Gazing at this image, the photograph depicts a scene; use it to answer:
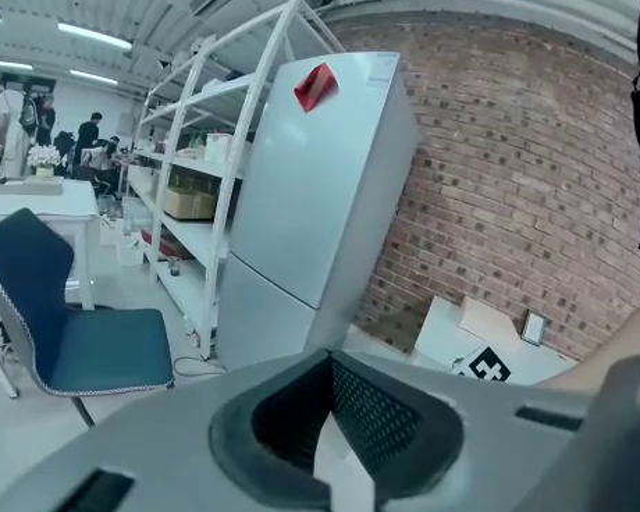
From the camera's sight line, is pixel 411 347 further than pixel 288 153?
Yes

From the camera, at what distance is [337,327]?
3.237 feet

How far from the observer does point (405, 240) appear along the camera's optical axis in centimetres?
107.2

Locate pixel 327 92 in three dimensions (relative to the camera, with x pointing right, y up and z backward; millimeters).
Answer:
(23, 533, -580)

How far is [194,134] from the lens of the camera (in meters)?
1.716

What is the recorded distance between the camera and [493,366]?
0.695ft

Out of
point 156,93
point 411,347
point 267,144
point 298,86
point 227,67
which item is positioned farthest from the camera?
point 156,93

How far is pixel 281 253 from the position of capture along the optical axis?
72.6cm

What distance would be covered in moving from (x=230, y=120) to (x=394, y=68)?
4.993 ft

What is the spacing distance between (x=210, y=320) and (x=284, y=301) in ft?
1.796

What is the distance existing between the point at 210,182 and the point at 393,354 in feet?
6.173

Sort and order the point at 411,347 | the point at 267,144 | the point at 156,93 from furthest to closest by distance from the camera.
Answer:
1. the point at 156,93
2. the point at 411,347
3. the point at 267,144

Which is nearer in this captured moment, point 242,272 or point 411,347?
point 242,272

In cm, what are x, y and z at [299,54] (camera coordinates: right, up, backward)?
(-12.9, 122.2, -97.7)

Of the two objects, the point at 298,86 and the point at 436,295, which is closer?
the point at 298,86

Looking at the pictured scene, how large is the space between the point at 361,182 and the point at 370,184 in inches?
3.20

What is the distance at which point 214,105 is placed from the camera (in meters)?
1.099

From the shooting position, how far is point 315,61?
597 millimetres

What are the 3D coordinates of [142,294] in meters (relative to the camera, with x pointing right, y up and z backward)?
(-1.336, -0.296, -1.312)

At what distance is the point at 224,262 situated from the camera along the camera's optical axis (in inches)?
37.59

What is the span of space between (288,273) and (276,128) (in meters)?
0.543

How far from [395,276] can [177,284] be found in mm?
1421

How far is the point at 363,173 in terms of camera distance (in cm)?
57.0
